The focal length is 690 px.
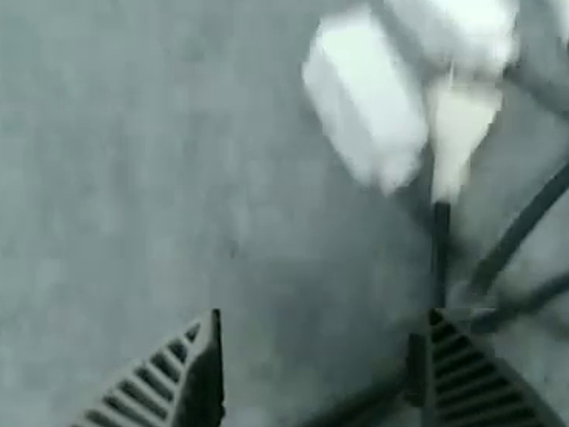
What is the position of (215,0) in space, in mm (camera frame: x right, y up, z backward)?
(-27, 83, -273)

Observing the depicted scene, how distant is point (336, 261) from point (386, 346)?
31 mm

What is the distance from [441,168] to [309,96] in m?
0.054

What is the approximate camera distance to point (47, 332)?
0.217m

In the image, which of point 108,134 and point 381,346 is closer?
point 381,346

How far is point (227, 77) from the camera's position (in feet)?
0.838

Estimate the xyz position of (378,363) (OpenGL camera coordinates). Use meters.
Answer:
(0.028, -0.044, -0.206)

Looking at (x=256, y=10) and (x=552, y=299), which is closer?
(x=552, y=299)

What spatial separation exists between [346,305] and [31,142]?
0.413 ft

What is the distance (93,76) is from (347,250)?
0.384 feet

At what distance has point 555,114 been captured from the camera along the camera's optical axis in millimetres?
239

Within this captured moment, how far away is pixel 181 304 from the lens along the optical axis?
21.8 centimetres

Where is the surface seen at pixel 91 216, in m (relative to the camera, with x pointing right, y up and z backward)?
(-0.064, -0.001, -0.234)

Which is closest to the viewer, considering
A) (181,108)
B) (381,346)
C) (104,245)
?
(381,346)

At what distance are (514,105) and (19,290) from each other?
17.7cm

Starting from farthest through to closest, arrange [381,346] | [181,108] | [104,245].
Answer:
[181,108] → [104,245] → [381,346]

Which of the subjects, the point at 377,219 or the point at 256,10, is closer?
the point at 377,219

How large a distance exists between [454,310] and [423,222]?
30 millimetres

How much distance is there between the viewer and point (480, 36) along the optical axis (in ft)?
0.774

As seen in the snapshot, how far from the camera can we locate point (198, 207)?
0.762ft

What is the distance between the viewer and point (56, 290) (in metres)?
0.223

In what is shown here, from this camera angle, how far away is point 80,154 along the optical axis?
0.245m

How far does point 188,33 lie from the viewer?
0.873 ft
